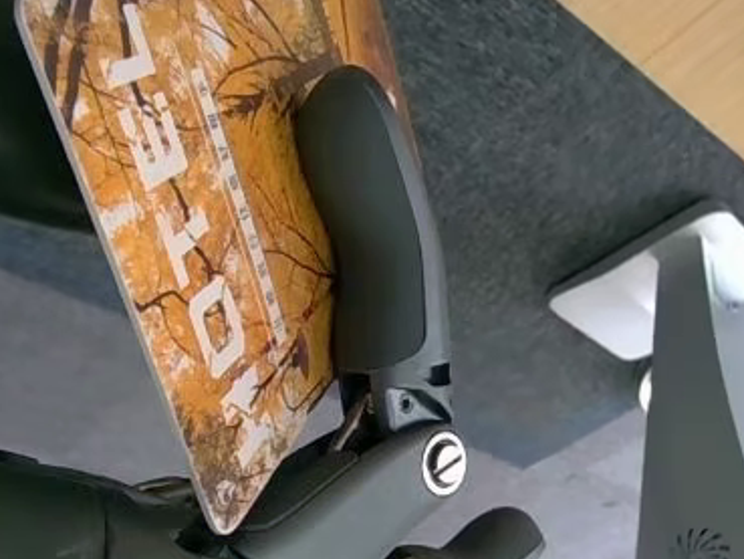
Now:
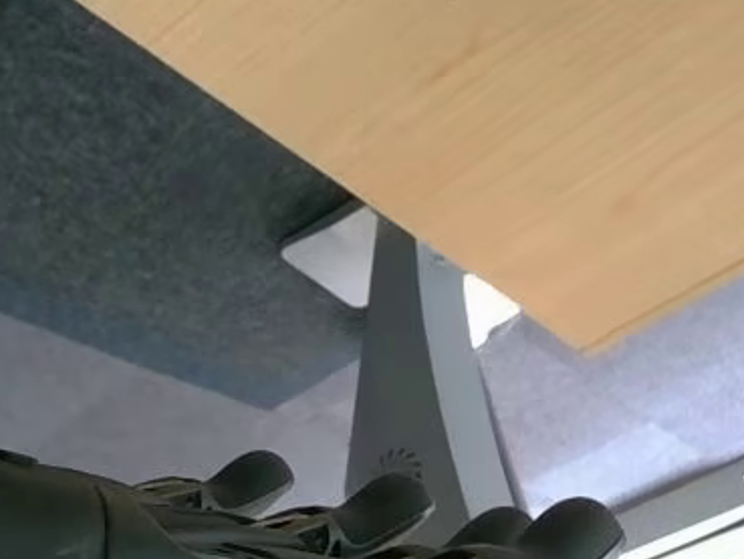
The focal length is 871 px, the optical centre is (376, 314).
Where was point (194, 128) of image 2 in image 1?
[462, 173]
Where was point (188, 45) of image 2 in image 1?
[699, 54]
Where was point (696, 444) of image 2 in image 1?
out of view
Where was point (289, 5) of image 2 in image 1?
out of view
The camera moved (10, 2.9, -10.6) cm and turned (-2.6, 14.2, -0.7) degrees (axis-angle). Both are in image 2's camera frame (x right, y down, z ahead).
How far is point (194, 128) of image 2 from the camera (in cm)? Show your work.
In image 1: (462, 173)
Lens distortion: small
Without the rotation = (462, 173) rotated by (2.6, -14.2, 0.7) degrees = (247, 131)
Shift in x = 247 - 194 = 53 px
Pixels from centre = 247 - 376 = -129 px
Depth = (focal length * move right - pixels from centre * move ahead) / shift = (871 * 10 - (-129) * (-10.6)) / 53 = (8710 - 1367.4) / 53 = 7342.6 / 53 = 138.5 cm
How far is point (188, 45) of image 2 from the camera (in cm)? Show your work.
In image 1: (699, 54)
Lens distortion: small
Without the rotation = (699, 54) rotated by (2.6, -14.2, 0.7) degrees = (476, 29)
Shift in x = 476 - 188 = 288 px
Pixels from centre = 476 - 376 = 100 px
Depth = (focal length * move right - pixels from centre * move ahead) / shift = (871 * 10 - 100 * (-10.6)) / 288 = (8710 - (-1060)) / 288 = 9770 / 288 = 33.9 cm
